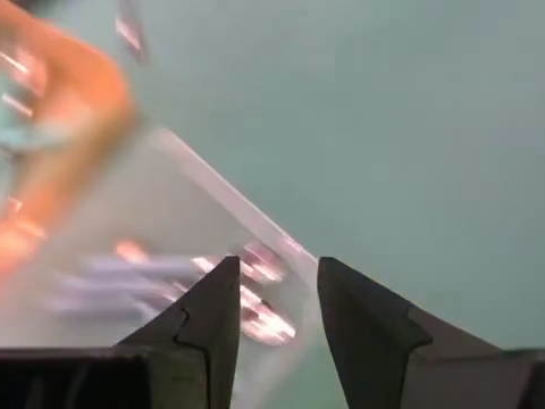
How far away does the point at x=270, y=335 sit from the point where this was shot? 287 millimetres
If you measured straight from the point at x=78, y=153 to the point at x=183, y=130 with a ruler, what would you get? 100 millimetres
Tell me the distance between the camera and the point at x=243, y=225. 314 millimetres
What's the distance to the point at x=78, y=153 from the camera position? 331 millimetres
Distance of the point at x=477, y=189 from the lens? 320 millimetres
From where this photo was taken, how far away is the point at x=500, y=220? 312 millimetres
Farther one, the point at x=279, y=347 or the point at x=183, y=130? the point at x=183, y=130
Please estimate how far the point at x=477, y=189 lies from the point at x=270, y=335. 211 millimetres
